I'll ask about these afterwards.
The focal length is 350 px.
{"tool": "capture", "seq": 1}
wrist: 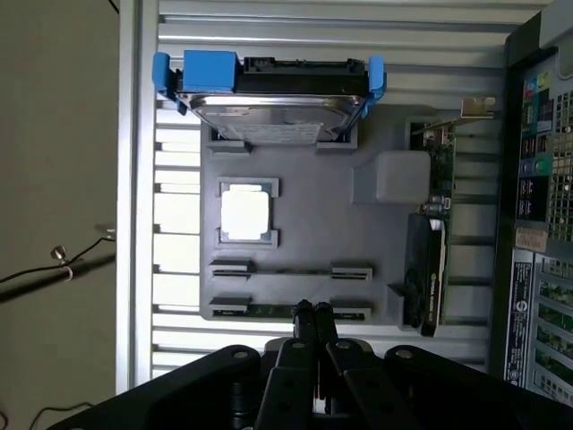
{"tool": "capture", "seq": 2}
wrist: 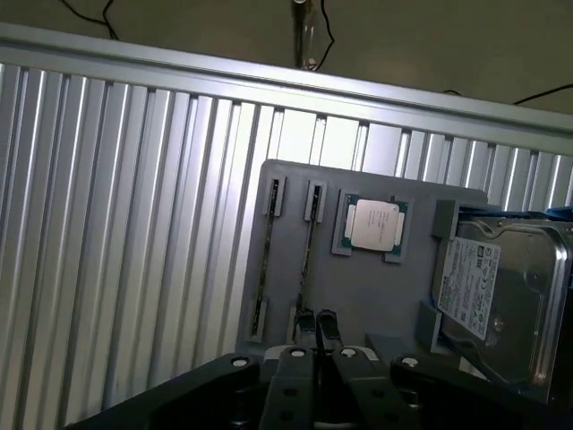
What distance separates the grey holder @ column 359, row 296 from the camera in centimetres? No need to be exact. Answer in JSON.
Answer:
{"result_cm": 32}
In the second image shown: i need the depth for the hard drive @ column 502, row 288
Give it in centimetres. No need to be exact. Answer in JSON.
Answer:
{"result_cm": 21}
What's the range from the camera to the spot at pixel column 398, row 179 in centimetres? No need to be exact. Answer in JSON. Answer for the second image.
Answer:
{"result_cm": 32}
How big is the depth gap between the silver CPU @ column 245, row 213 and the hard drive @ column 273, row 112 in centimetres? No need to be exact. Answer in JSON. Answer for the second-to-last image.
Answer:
{"result_cm": 12}
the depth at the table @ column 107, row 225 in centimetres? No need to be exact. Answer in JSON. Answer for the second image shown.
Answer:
{"result_cm": 32}
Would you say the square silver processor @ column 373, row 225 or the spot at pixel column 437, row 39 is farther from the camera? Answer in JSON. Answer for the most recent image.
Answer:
{"result": "spot at pixel column 437, row 39"}
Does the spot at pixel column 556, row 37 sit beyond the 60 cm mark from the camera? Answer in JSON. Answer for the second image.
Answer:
{"result": true}
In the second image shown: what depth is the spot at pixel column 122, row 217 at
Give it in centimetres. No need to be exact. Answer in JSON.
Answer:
{"result_cm": 32}
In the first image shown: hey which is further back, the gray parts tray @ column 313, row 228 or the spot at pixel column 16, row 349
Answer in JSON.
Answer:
{"result": "spot at pixel column 16, row 349"}
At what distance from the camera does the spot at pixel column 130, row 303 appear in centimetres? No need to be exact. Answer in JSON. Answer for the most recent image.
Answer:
{"result_cm": 32}
